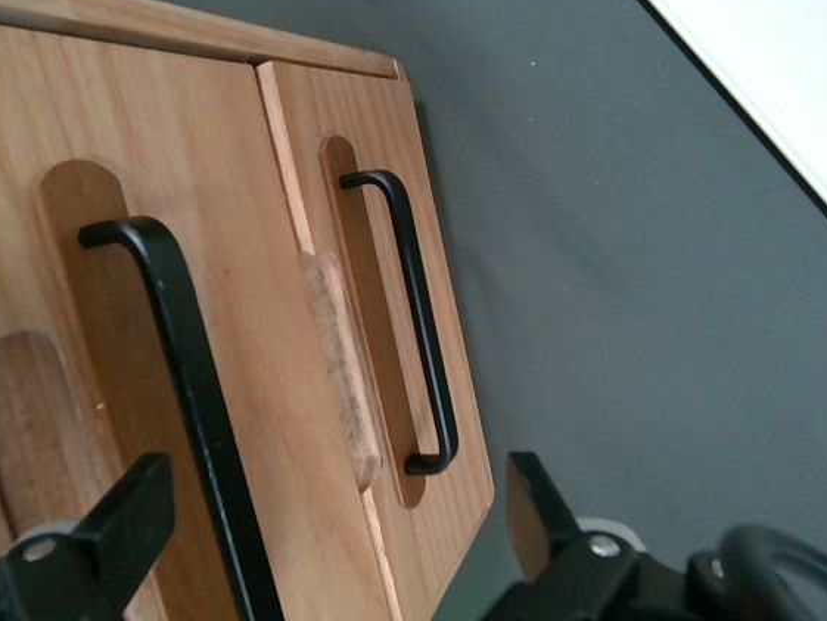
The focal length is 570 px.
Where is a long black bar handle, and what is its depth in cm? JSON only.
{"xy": [179, 385], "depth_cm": 16.7}
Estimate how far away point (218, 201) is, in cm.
23.7
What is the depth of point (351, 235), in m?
0.304
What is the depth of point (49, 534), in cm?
10.5
